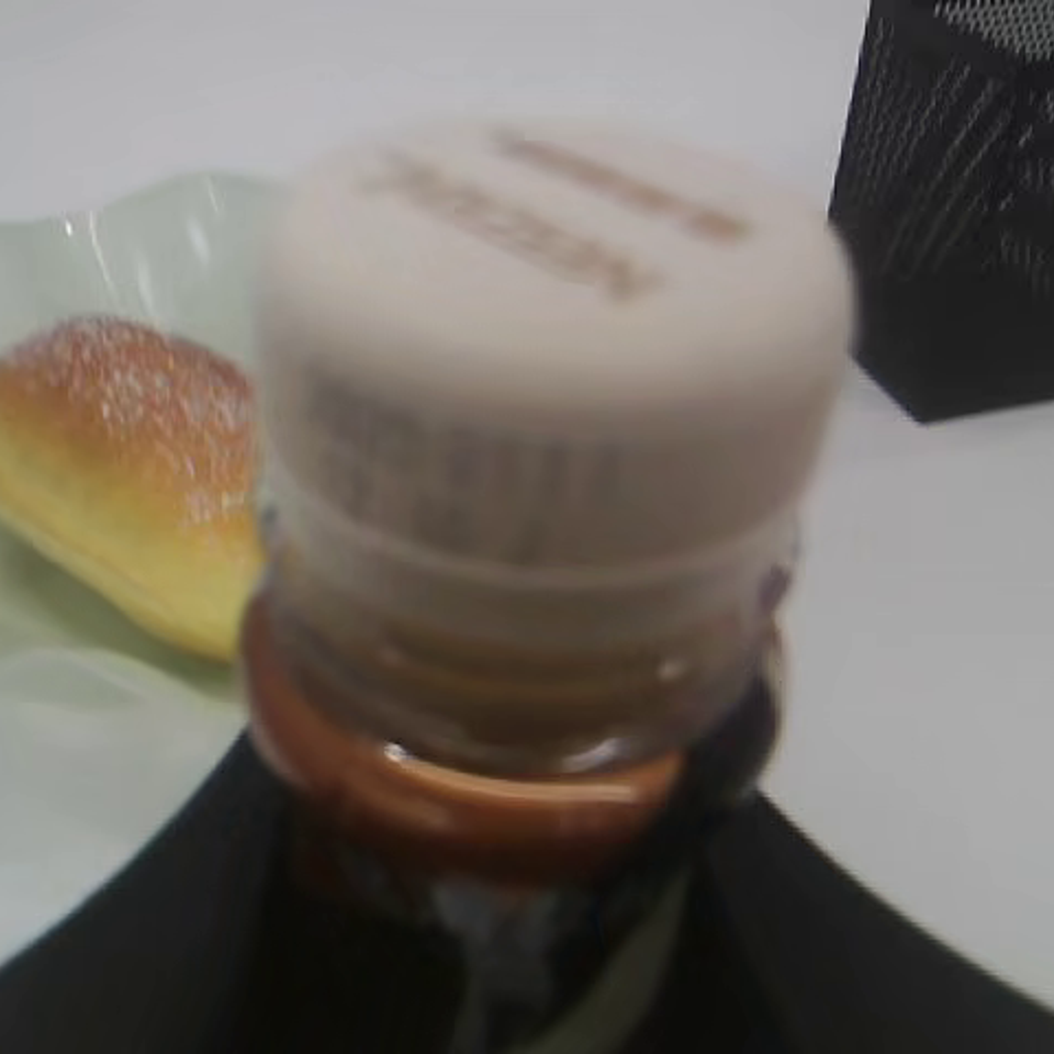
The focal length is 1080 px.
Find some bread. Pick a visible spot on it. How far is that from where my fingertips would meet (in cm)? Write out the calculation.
Where the fingertips would meet: at (476, 776), depth ≈ 12.0 cm
Bread: at (99, 438), depth ≈ 23.3 cm
Ahead = object depth − fingertip depth = 23.3 − 12.0 = 11.3 cm
Right of the fingertips ≈ -7.9 cm
Down from the fingertips ≈ -4.3 cm
Total distance = √(ahead² + right² + down²) = √(11.3² + (-7.9)² + (-4.3)²) = 14.4 cm
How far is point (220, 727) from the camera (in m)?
0.242
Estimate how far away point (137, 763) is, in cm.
23.8
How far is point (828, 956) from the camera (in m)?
0.072
